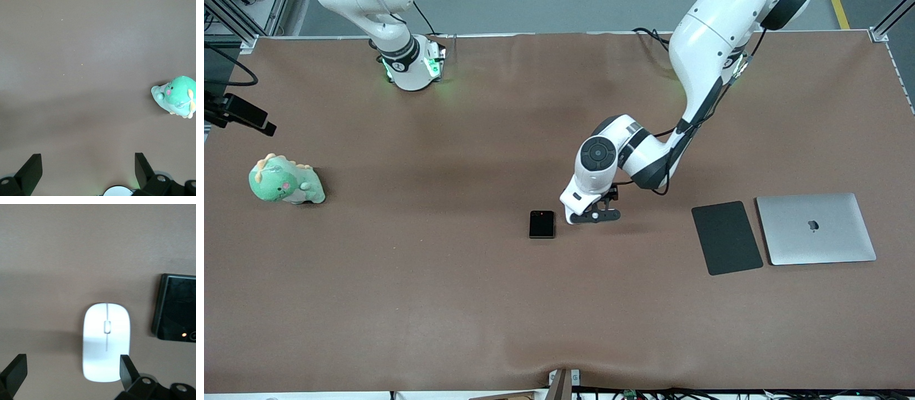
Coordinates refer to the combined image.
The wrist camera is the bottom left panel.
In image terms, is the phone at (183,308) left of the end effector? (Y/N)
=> N.
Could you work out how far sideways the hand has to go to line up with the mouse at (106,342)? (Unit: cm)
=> Estimate: 4 cm right.
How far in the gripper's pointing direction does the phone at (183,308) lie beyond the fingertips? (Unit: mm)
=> About 33 mm, forward only.
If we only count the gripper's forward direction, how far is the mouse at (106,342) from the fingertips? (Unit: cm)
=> About 3 cm along the axis.
